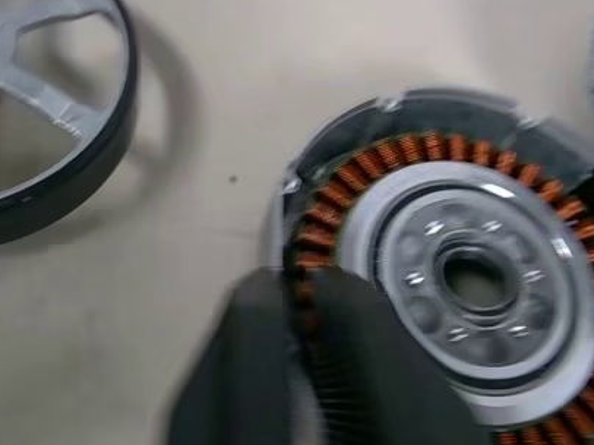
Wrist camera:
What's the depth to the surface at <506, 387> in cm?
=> 11.6 cm.
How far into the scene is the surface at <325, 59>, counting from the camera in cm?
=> 16.7 cm.
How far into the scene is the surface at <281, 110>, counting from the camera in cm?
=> 15.6 cm.
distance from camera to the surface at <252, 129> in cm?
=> 15.1 cm.
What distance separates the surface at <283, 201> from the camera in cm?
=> 12.2 cm.
